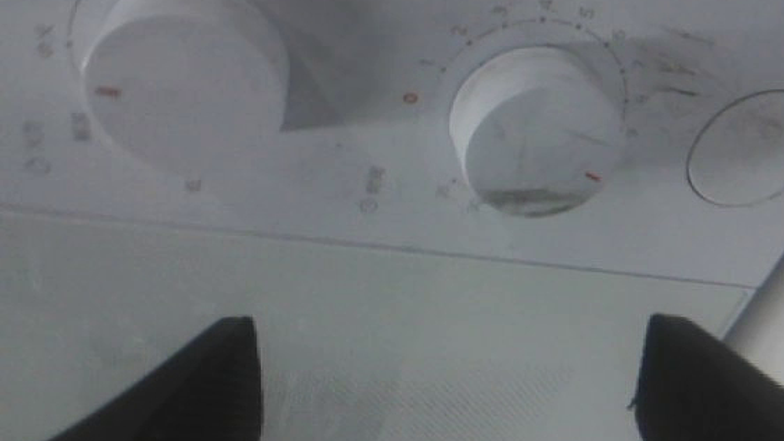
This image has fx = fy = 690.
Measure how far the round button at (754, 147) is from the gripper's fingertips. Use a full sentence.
Measured from the fingertips, the round button at (754, 147) is 0.108 m away.
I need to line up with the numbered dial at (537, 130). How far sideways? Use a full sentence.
The side-to-side move that centers the gripper on the numbered dial at (537, 130) is 0.020 m to the right.
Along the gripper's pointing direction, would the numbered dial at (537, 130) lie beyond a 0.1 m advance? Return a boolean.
False
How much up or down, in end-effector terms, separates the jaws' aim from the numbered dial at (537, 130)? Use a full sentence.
To line the gripper up with the numbered dial at (537, 130) in its own frame, it must move 0.030 m up.
